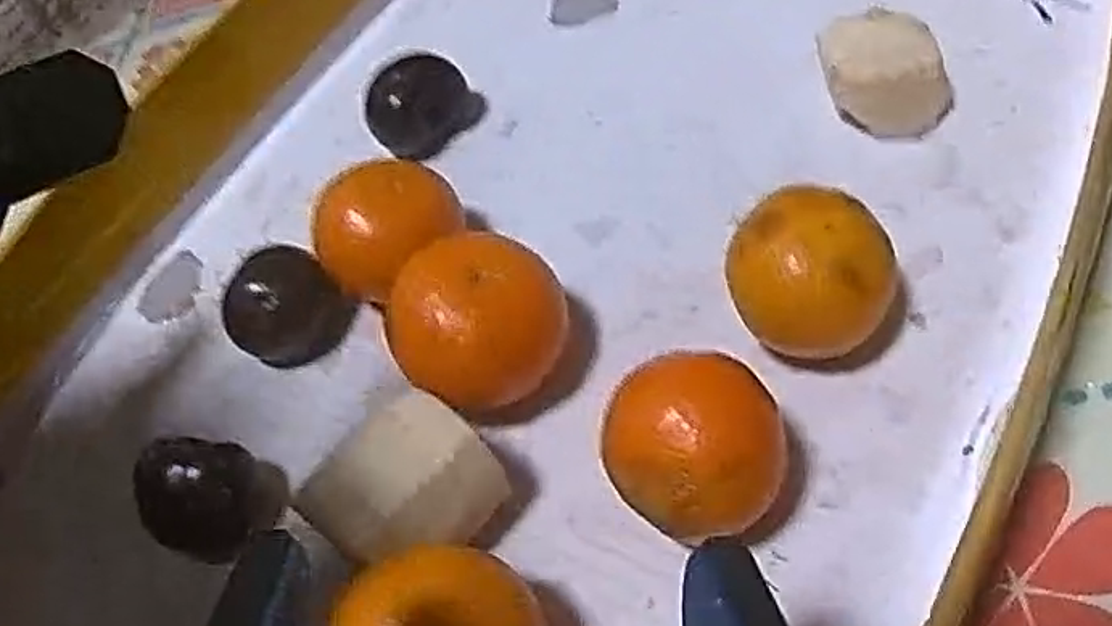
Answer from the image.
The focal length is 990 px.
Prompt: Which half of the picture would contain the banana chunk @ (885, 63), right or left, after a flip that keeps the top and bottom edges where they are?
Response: Left

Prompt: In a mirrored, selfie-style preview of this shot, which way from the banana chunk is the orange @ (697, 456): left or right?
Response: Right

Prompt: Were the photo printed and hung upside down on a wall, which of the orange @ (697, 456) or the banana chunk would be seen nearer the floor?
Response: The banana chunk

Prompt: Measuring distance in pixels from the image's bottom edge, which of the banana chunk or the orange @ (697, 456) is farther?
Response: The banana chunk

